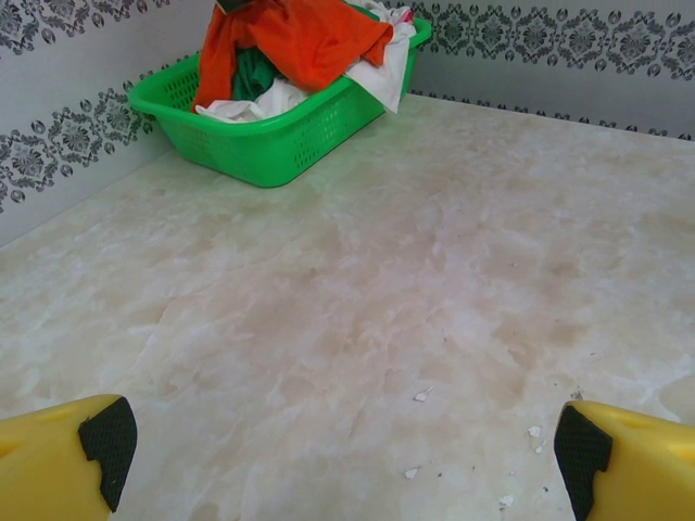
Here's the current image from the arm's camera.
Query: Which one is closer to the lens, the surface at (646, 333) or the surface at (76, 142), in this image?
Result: surface at (646, 333)
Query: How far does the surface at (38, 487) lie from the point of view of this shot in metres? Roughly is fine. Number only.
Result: 0.07
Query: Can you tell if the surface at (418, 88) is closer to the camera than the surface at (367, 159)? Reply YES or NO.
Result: NO.
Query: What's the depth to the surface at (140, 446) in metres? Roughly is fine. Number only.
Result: 0.29
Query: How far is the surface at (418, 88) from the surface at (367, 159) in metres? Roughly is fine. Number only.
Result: 0.28
